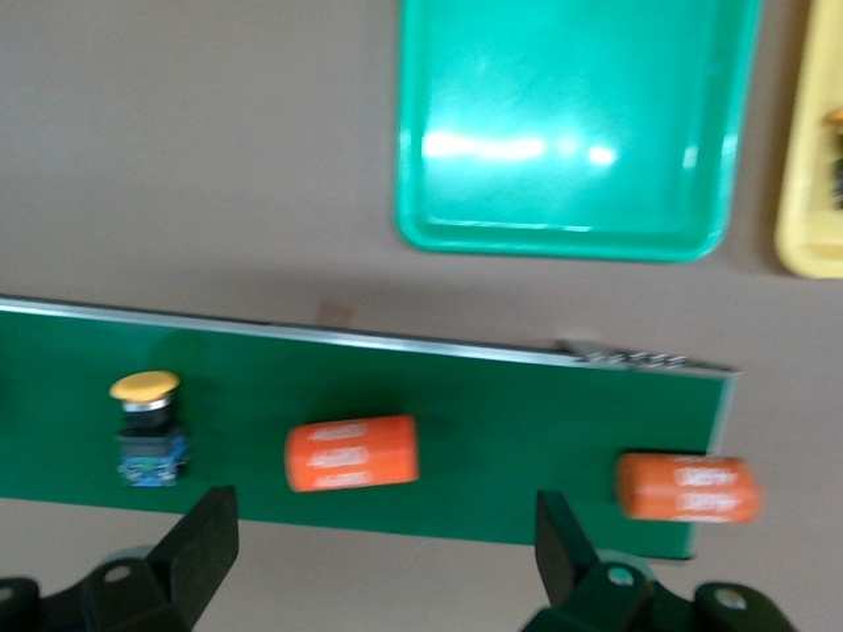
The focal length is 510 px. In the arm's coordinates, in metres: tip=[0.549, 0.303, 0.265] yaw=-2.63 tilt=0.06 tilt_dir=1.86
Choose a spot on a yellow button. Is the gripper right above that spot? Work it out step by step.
Yellow button: at (148, 387)
Spot straight below the gripper: (410, 353)
Offset right in the picture ≈ -0.180 m
Offset up in the picture ≈ -0.019 m
Picture right, in the arm's axes = (cos(yaw), sin(yaw)) = (cos(-2.63), sin(-2.63)) = (-0.872, -0.490)
Picture up, in the arm's axes = (-sin(yaw), cos(yaw)) = (0.490, -0.872)
Move = offset right * picture right + offset up * picture up = -0.180 * (-0.872, -0.490) + (-0.019) * (0.490, -0.872) = (0.148, 0.105) m
New position = tip + move = (0.549, 0.303) + (0.148, 0.105) = (0.697, 0.408) m
Length of the move = sqrt(0.148^2 + 0.105^2) = 0.181 m
Lined up (within 0.02 m)? 0.181 >= 0.02, so no
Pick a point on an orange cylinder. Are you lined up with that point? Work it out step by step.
Orange cylinder: at (356, 453)
Spot straight below the gripper: (410, 353)
Offset right in the picture ≈ -0.036 m
Offset up in the picture ≈ -0.060 m
Picture right, in the arm's axes = (cos(yaw), sin(yaw)) = (cos(-2.63), sin(-2.63)) = (-0.872, -0.490)
Picture up, in the arm's axes = (-sin(yaw), cos(yaw)) = (0.490, -0.872)
Move = offset right * picture right + offset up * picture up = -0.036 * (-0.872, -0.490) + (-0.060) * (0.490, -0.872) = (0.002, 0.070) m
New position = tip + move = (0.549, 0.303) + (0.002, 0.070) = (0.551, 0.373) m
Length of the move = sqrt(0.002^2 + 0.070^2) = 0.070 m
Lined up (within 0.02 m)? 0.070 >= 0.02, so no
